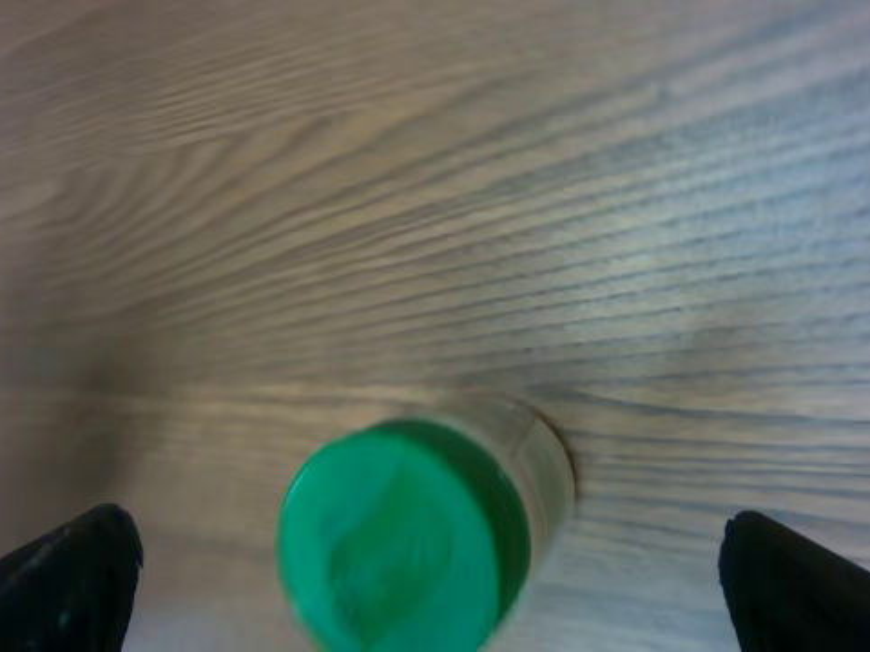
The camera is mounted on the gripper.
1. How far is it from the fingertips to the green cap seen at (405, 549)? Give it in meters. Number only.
0.043
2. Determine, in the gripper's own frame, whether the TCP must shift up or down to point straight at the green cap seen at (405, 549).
down
